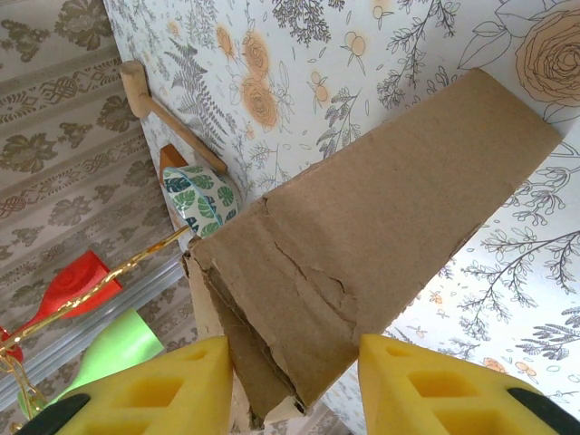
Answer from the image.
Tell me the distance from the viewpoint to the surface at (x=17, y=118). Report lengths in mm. 444 millimetres
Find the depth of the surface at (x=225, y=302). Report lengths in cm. 9.3 centimetres
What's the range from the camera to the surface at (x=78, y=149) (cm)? 53.3 centimetres
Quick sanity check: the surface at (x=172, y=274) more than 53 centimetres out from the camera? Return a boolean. true
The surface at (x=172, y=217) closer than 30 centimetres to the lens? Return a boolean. false
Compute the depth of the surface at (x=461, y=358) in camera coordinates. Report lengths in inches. 12.0 inches
